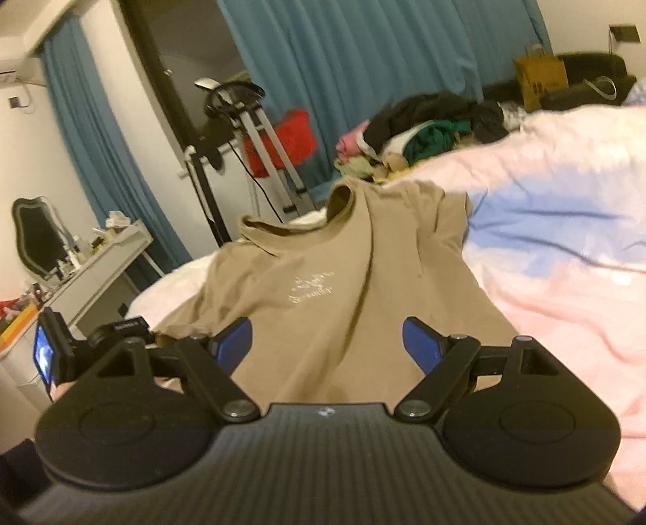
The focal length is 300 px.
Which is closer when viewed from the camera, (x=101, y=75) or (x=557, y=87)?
(x=557, y=87)

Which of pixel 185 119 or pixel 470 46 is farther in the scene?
pixel 185 119

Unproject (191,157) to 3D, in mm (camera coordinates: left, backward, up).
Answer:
(540, -1081, 361)

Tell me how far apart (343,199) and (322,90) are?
111.6 centimetres

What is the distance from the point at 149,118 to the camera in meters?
1.505

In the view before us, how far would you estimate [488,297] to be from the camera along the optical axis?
0.262 m

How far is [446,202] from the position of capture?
38.5cm

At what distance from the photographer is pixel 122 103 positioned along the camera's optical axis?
1431 mm

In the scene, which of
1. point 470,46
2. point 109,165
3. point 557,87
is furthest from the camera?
point 109,165

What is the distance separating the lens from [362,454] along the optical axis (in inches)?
1.75

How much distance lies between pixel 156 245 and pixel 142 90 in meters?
1.028

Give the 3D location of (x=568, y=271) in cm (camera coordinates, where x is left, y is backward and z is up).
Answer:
(-24.8, -23.3, -2.4)

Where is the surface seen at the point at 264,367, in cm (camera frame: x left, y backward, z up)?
(6.3, -28.7, -12.3)

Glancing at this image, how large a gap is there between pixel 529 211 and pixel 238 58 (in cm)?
173.1

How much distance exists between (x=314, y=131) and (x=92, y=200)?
1.591m

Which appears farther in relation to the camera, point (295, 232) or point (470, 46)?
point (470, 46)

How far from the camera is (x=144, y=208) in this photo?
65.89 inches

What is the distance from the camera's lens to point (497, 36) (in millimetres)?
1116

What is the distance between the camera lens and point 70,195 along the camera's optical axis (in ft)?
4.735

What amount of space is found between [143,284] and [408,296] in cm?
209.4

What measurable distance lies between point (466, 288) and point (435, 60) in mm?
1424

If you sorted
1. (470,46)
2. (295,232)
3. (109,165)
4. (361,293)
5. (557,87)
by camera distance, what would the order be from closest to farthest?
(361,293) < (295,232) < (557,87) < (470,46) < (109,165)

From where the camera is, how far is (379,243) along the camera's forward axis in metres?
0.388
